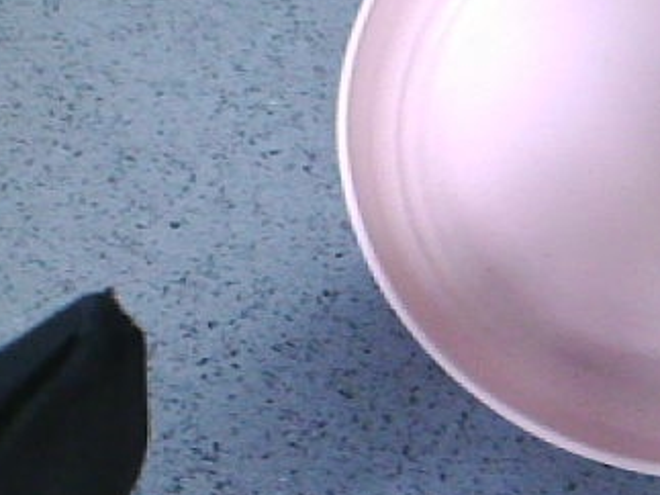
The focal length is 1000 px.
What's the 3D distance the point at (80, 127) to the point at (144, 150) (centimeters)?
Roughly 2.4 cm in a straight line.
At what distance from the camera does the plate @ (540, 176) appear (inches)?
Looks like 11.5 in.
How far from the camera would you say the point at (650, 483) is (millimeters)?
Somewhere near 268 mm.
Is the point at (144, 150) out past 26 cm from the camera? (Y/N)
Y
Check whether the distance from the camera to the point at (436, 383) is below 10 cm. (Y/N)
N
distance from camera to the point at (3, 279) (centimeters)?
It's 33.1 cm away.
